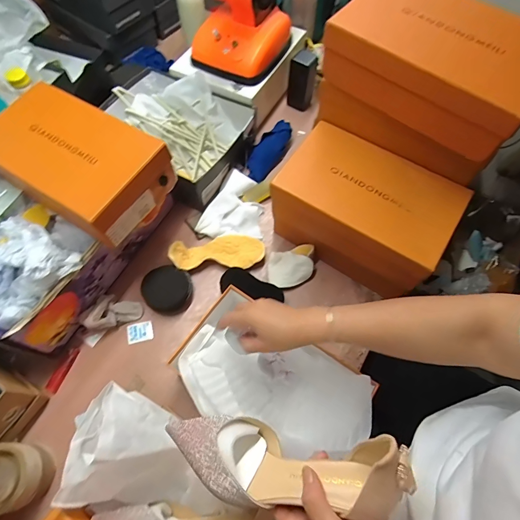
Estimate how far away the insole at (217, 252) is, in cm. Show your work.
Endpoints: (167, 254), (265, 251)
Actual span ≈ 19.6 cm
Span in the image = √((265 - 167)² + (254 - 251)²) = 98 px
Focal length ≈ 350 px
Distance = focal length · actual span / span in the image = 350 · 19.6 / 98 = 70.0 cm
